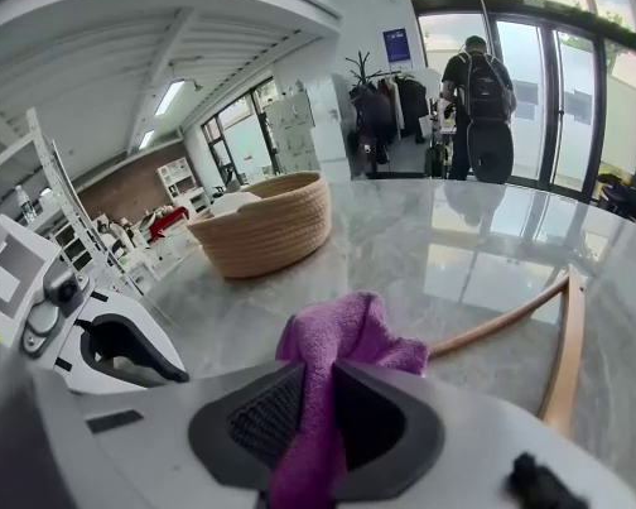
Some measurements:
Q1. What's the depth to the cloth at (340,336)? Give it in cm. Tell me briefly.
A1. The cloth at (340,336) appears at a camera distance of 10.1 cm.

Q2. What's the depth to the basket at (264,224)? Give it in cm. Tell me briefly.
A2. The basket at (264,224) appears at a camera distance of 21.2 cm.

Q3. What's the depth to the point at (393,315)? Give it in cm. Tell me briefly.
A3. The point at (393,315) appears at a camera distance of 16.2 cm.

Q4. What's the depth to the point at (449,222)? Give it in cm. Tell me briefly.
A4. The point at (449,222) appears at a camera distance of 26.1 cm.

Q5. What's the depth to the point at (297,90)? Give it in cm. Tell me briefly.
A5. The point at (297,90) appears at a camera distance of 237.2 cm.

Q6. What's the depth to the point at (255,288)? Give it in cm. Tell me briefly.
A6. The point at (255,288) appears at a camera distance of 23.9 cm.

